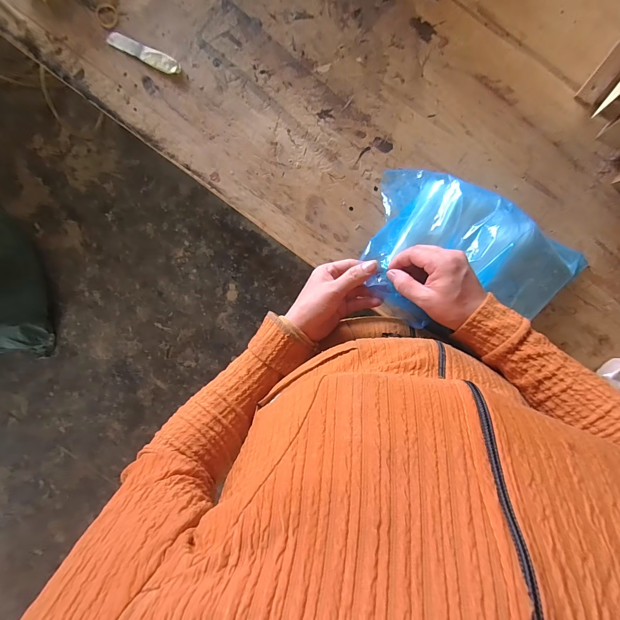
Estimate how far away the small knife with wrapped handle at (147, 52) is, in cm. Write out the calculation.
Endpoints: (109, 34), (181, 72)
Actual size ≈ 11.3 cm
Size in pixels = √((181 - 109)² + (72 - 34)²) = 81 px
Focal length ≈ 310 px
Depth = focal length · actual size / size in pixels = 310 · 11.3 / 81 = 43.2 cm
